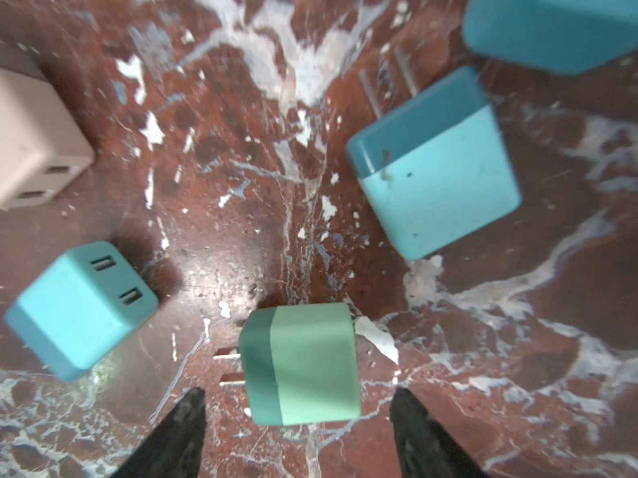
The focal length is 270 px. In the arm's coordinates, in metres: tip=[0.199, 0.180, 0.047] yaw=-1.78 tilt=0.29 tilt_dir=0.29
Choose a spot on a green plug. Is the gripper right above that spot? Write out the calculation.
Green plug: at (308, 365)
Where the gripper would land: (297, 372)
Gap right in the picture ≈ 0.004 m
Gap up in the picture ≈ 0.003 m
Picture right, in the arm's axes = (cos(yaw), sin(yaw)) = (cos(-1.78), sin(-1.78)) = (-0.208, -0.978)
Picture up, in the arm's axes = (-sin(yaw), cos(yaw)) = (0.978, -0.208)
Move = gap right * picture right + gap up * picture up = 0.004 * (-0.208, -0.978) + 0.003 * (0.978, -0.208) = (0.002, -0.005) m
Target = tip + move = (0.199, 0.180) + (0.002, -0.005) = (0.201, 0.175) m
Length of the move = sqrt(0.002^2 + (-0.005)^2) = 0.005 m
Lined up (within 0.02 m)? 0.005 < 0.02, so yes
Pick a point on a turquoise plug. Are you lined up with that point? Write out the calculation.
Turquoise plug: at (81, 310)
Where the gripper would land: (297, 372)
Gap right in the picture ≈ -0.088 m
Gap up in the picture ≈ 0.020 m
Picture right, in the arm's axes = (cos(yaw), sin(yaw)) = (cos(-1.78), sin(-1.78)) = (-0.208, -0.978)
Picture up, in the arm's axes = (-sin(yaw), cos(yaw)) = (0.978, -0.208)
Move = gap right * picture right + gap up * picture up = -0.088 * (-0.208, -0.978) + 0.020 * (0.978, -0.208) = (0.038, 0.082) m
Target = tip + move = (0.199, 0.180) + (0.038, 0.082) = (0.237, 0.262) m
Length of the move = sqrt(0.038^2 + 0.082^2) = 0.090 m
Lined up (within 0.02 m)? 0.090 >= 0.02, so no
